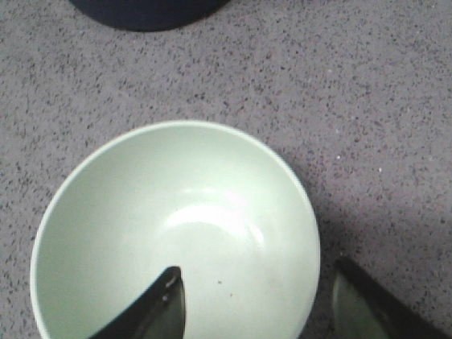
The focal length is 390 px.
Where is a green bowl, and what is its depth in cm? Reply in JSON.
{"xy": [191, 195], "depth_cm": 24.6}
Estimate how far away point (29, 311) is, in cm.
23.6
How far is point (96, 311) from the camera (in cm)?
20.9
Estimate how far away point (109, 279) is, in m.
0.227
